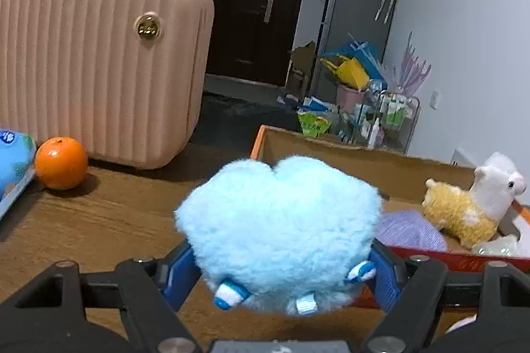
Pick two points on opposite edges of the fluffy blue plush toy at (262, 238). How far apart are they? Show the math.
Real span ~ 7.2 cm
Edge pixels: (189, 245), (378, 228)
Apparent span = sqrt((378 - 189)**2 + (245 - 228)**2) = 190 px
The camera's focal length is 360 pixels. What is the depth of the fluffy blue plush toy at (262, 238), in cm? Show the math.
Depth = focal length * real span / apparent span = 360 * 7.2 / 190 = 13.6 cm
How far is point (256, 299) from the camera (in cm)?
12.2
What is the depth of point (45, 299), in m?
0.076
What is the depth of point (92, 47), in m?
0.348
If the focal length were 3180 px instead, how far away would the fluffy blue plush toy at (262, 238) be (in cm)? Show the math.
Depth = focal length * real span / apparent span = 3180 * 7.2 / 190 = 120.5 cm
